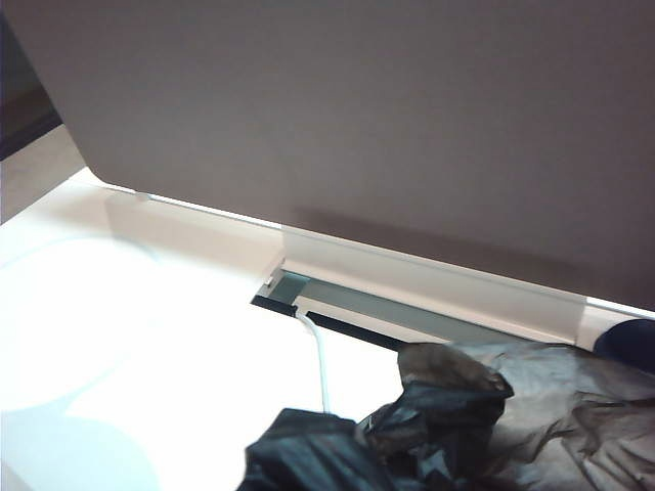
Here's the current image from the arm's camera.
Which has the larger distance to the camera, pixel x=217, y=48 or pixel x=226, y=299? pixel x=226, y=299
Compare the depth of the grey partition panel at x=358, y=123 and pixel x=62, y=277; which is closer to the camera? grey partition panel at x=358, y=123
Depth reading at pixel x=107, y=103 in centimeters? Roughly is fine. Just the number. 67
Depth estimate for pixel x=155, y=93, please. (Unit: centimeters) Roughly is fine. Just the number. 61
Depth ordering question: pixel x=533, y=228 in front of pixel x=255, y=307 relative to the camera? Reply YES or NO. YES.
